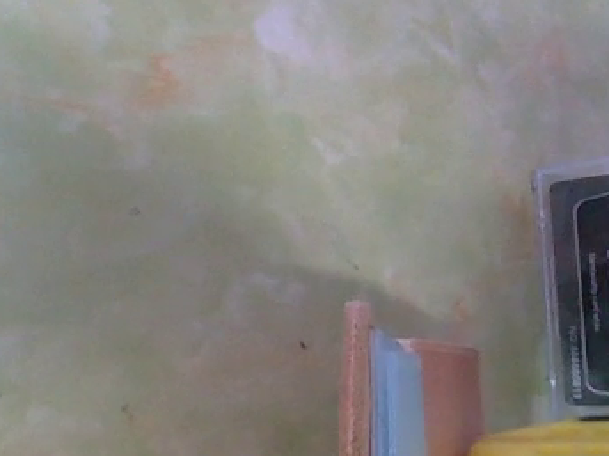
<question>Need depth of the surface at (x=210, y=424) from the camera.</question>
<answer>177 millimeters</answer>
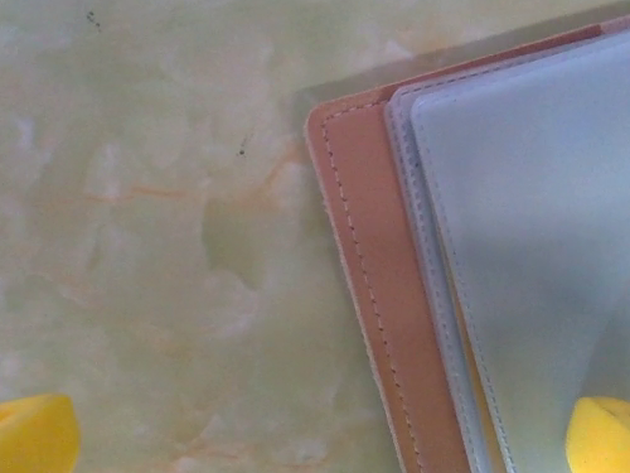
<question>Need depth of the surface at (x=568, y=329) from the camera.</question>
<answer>96 millimeters</answer>
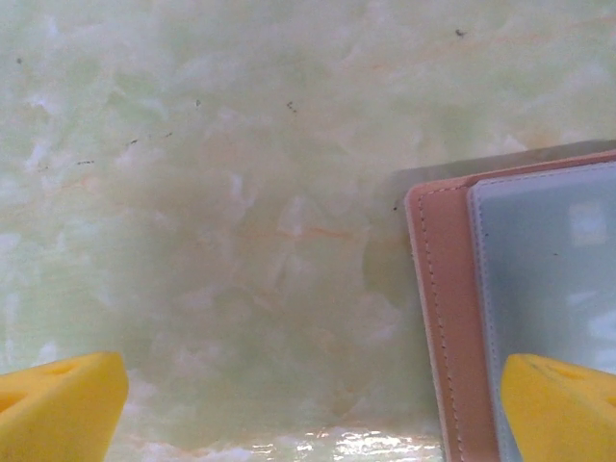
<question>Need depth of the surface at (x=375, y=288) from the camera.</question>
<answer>111 millimeters</answer>
